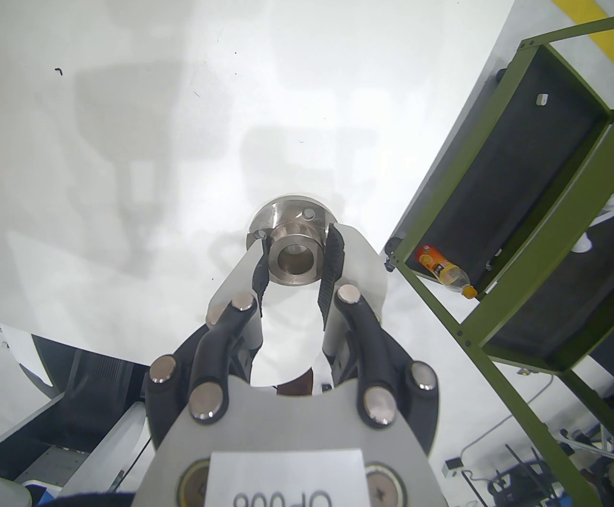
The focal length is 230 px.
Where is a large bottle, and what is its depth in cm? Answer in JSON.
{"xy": [448, 273], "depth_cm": 61.3}
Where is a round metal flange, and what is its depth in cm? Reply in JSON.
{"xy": [295, 222], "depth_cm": 12.6}
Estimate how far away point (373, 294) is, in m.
0.09
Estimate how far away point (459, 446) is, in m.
1.60
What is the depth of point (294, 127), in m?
0.11
